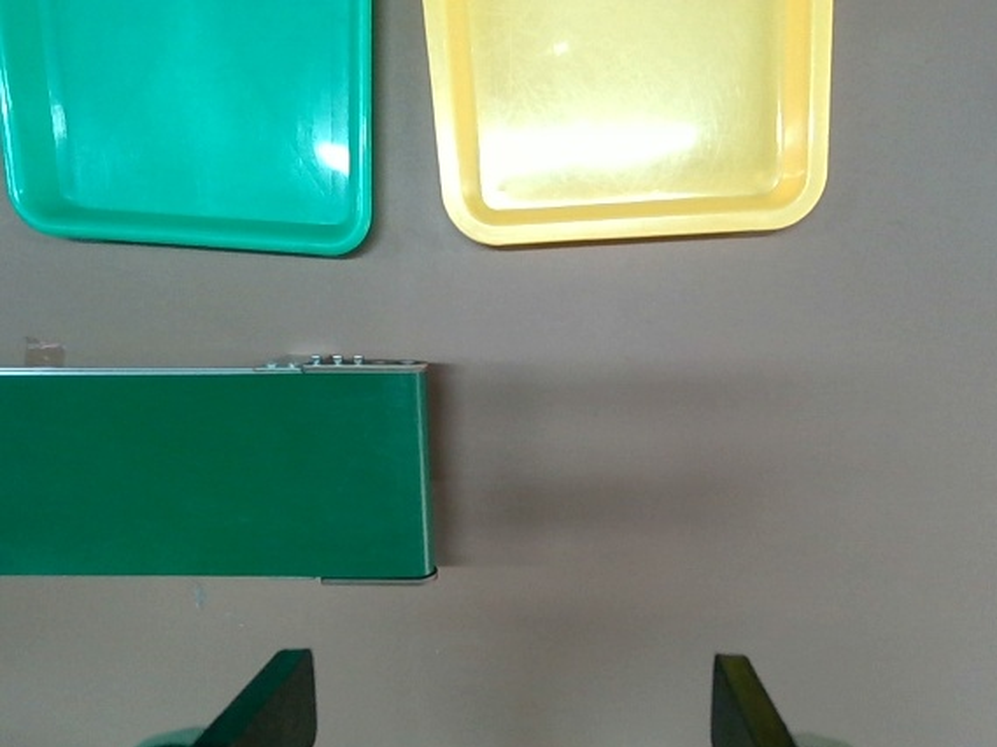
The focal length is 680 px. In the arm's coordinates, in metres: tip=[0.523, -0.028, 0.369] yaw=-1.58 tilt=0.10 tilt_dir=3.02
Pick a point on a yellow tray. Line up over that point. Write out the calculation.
Yellow tray: pixel (598, 118)
Going straight down, the gripper lands at: (551, 400)
Offset right in the image ≈ 0.037 m
Offset up in the image ≈ 0.203 m
Image right, in the arm's axes = (cos(yaw), sin(yaw)) = (cos(-1.58), sin(-1.58)) = (-0.009, -1.000)
Image up, in the arm's axes = (-sin(yaw), cos(yaw)) = (1.000, -0.009)
Move = offset right * image right + offset up * image up = 0.037 * (-0.009, -1.000) + 0.203 * (1.000, -0.009) = (0.203, -0.039) m
New position = tip + move = (0.523, -0.028) + (0.203, -0.039) = (0.726, -0.067) m
Distance to move = sqrt(0.203^2 + (-0.039)^2) = 0.207 m
Lined up to begin with (within 0.02 m)? 0.207 >= 0.02, so no
